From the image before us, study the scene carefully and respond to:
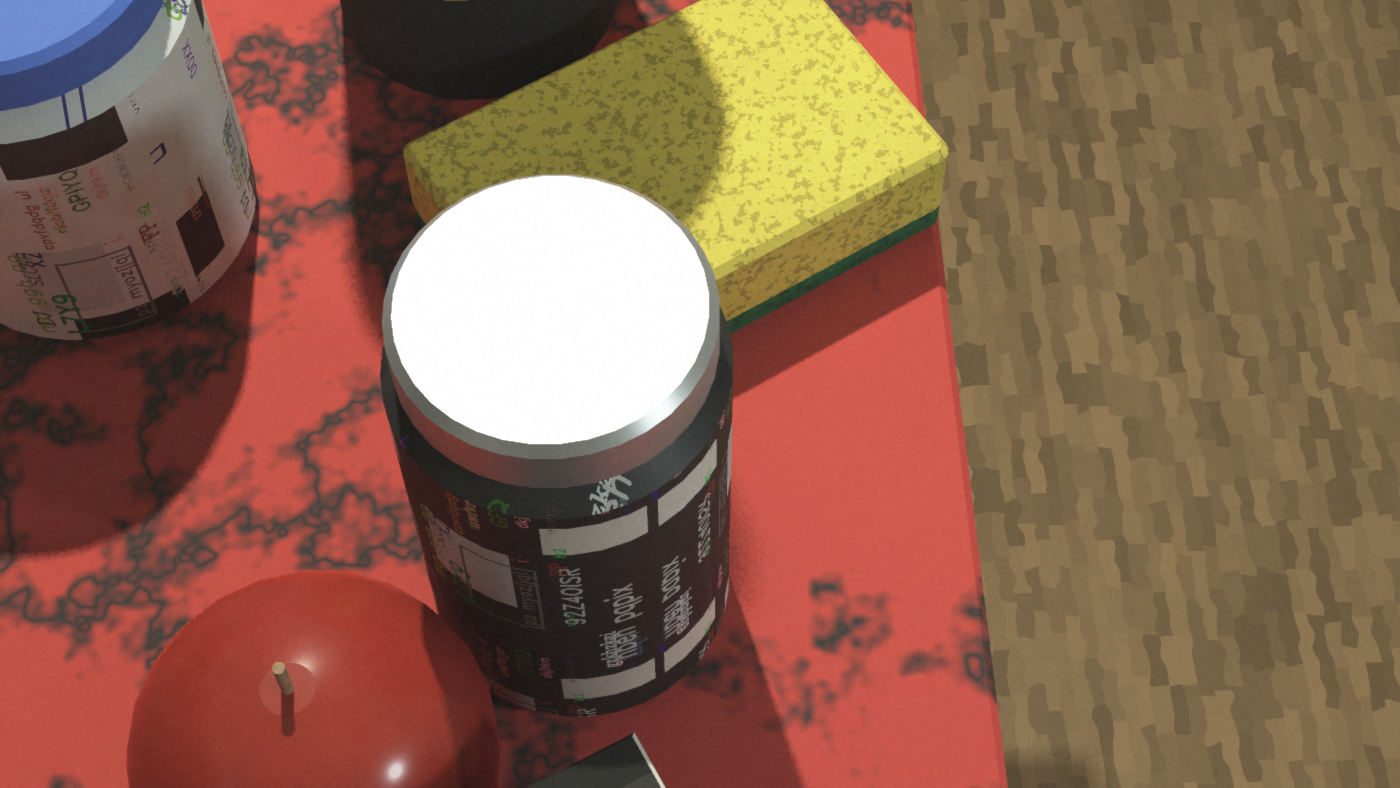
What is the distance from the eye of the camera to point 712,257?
1.668ft

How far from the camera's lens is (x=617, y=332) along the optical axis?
0.390m

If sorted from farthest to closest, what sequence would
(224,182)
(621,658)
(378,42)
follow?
(378,42) > (224,182) > (621,658)

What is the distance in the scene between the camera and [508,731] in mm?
481

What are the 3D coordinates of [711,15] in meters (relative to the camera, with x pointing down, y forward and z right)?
(-0.096, 0.546, 0.003)

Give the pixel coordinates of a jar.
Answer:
(565, 437)

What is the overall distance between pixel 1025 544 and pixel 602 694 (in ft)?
3.206

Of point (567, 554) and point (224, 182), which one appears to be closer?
point (567, 554)

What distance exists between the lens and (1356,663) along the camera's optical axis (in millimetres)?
1372

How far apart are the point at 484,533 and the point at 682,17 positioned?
0.623ft

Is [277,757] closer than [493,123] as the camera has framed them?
Yes

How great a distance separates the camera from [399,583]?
1.640 ft

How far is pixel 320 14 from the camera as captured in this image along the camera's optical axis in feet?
1.923

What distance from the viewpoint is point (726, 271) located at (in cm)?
50.8

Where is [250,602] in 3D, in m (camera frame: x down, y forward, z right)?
(0.042, 0.428, -0.090)

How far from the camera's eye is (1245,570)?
1.405 metres

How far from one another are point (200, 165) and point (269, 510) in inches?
3.26

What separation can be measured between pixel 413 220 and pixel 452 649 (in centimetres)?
15.3
